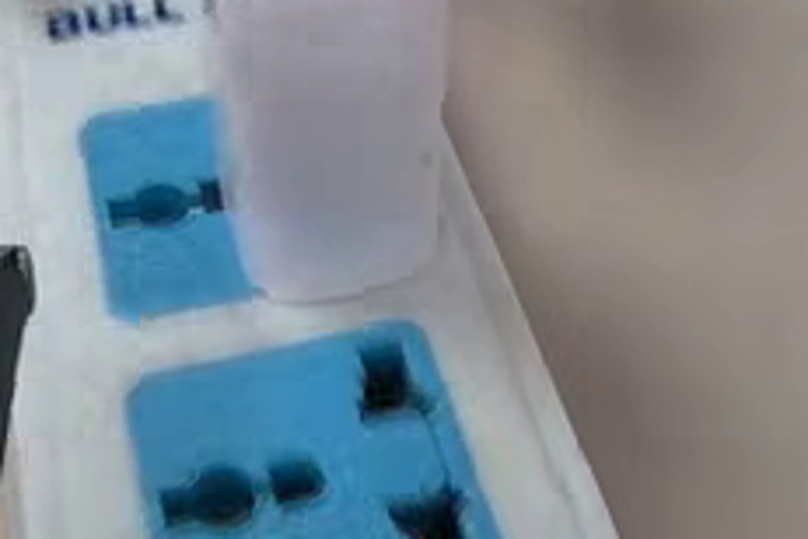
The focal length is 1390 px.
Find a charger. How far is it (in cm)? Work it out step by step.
Location: (320, 71)
Edges: (220, 42), (445, 13)
Span in pixels = sqrt((445 - 220)^2 + (42 - 13)^2) = 227 px
Actual span ≈ 2.3 cm
Depth = focal length * actual span / span in pixels = 1390 * 2.3 / 227 = 14.1 cm
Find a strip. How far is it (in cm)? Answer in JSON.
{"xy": [292, 509], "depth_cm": 14.5}
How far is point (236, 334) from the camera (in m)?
0.158
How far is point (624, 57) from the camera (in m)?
0.242
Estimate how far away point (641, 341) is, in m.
0.198
